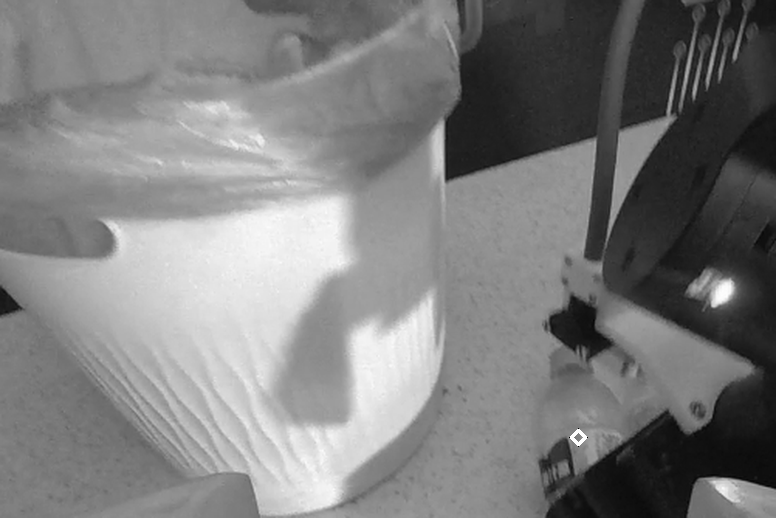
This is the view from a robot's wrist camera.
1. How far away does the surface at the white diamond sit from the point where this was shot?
Roughly 37.0 cm from the viewpoint.
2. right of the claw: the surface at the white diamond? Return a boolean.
True
